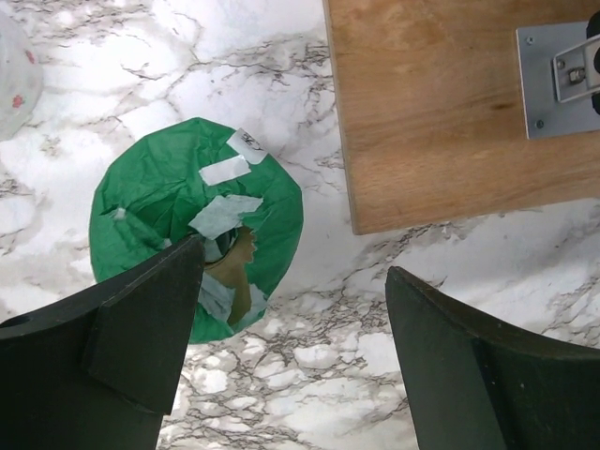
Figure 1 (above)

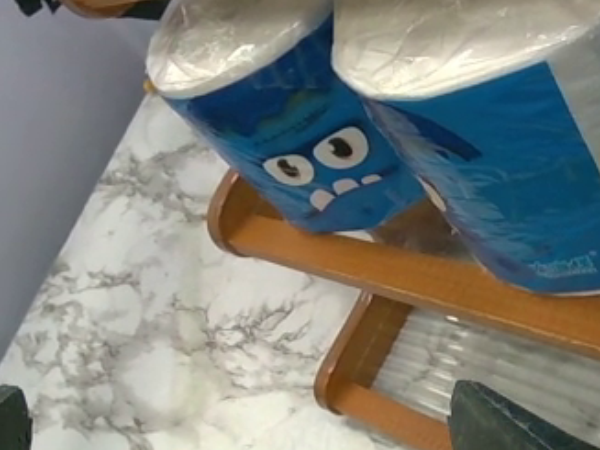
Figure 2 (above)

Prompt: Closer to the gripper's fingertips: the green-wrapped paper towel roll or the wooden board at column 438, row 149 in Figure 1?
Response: The green-wrapped paper towel roll.

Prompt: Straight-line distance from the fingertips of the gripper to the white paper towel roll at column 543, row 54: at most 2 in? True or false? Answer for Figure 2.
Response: False.

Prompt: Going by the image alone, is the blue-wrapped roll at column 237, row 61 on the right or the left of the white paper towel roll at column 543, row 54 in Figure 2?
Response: Left.

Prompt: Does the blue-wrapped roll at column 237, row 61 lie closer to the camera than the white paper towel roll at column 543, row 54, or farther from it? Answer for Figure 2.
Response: Farther.

